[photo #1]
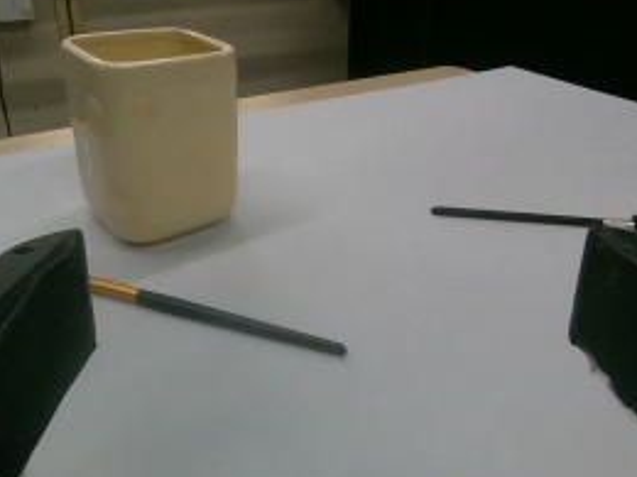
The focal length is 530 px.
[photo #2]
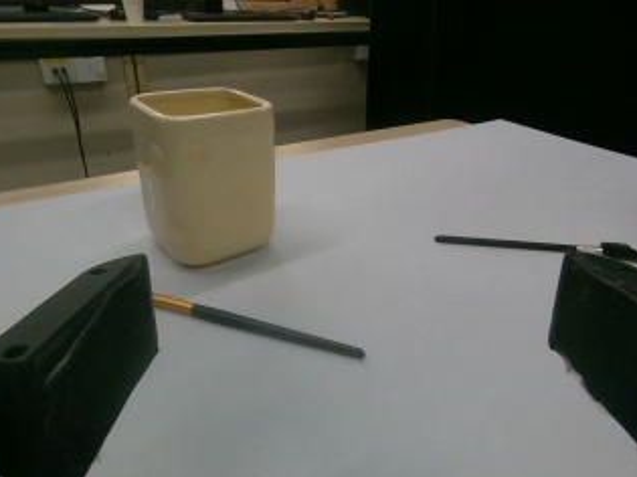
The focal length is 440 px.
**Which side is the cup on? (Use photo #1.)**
left

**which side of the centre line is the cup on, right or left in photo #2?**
left

